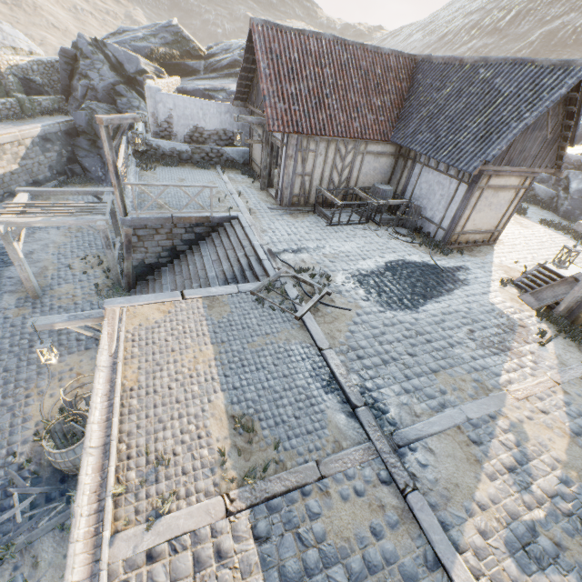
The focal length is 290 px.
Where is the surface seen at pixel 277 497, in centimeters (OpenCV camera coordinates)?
(-19, 293, 412)

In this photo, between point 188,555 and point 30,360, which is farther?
point 30,360

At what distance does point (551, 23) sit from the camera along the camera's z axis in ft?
216

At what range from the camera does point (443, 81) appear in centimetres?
1172

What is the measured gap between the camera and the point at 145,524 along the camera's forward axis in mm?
3688

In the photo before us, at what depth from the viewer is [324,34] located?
11609 millimetres

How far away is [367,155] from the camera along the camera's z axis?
12.4 m

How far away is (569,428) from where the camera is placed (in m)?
5.69

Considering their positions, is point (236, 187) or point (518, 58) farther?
point (236, 187)

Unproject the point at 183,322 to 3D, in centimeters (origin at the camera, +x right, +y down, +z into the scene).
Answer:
(-243, 71, 656)

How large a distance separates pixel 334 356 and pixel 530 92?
34.1ft

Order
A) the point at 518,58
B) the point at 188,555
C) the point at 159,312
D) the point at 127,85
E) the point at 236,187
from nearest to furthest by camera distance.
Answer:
1. the point at 188,555
2. the point at 159,312
3. the point at 518,58
4. the point at 236,187
5. the point at 127,85

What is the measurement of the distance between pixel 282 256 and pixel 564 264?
24.1ft

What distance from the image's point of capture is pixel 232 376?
18.4ft

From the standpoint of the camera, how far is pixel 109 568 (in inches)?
132

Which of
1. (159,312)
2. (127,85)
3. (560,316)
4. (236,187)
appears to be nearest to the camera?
(159,312)

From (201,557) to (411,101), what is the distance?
15.8 m

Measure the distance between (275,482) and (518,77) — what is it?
44.2 feet

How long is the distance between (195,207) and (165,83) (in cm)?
1520

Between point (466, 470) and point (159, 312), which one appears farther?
point (159, 312)

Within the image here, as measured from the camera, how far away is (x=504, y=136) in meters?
8.94

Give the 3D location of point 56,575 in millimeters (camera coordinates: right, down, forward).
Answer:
(-4404, 5344, 5473)

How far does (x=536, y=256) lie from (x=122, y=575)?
51.6 ft
